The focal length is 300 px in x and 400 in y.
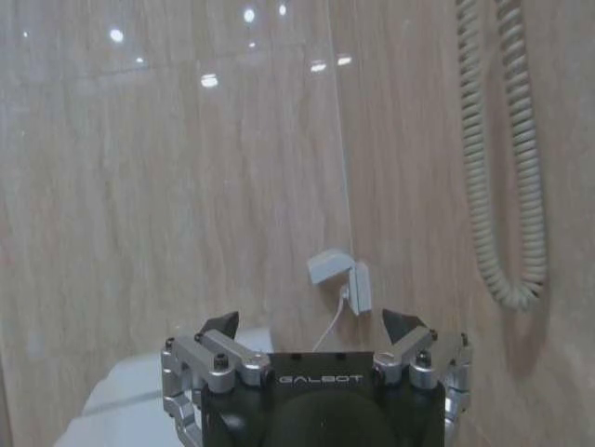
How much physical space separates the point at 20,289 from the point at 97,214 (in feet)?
0.851

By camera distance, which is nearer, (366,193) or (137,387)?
(137,387)

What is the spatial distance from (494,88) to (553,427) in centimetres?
26.0

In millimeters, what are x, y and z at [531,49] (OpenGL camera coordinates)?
(187, 107, -242)

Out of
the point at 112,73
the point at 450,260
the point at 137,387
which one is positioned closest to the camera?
the point at 450,260

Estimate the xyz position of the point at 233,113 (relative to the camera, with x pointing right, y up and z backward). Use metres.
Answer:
(-0.203, 0.262, -0.927)

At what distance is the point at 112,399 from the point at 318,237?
0.591 metres

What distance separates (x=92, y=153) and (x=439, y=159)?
0.935 metres

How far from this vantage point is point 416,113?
0.518 meters

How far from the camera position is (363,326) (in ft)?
2.999

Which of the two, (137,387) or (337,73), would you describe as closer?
(137,387)

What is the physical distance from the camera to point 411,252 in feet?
1.935

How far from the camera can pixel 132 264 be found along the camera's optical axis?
0.889 metres

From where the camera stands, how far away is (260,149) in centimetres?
92.9

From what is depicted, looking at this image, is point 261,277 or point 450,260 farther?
point 261,277

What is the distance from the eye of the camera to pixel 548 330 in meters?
0.289

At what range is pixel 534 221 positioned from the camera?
24.6 centimetres

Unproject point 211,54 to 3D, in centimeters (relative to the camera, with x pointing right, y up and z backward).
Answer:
(-27.2, 39.8, -92.7)

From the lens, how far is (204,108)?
92.0 centimetres

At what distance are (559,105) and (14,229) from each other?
3.953 ft

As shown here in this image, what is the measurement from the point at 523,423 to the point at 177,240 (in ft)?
2.788

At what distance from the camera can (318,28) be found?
962mm

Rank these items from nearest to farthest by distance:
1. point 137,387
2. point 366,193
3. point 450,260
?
point 450,260 → point 137,387 → point 366,193
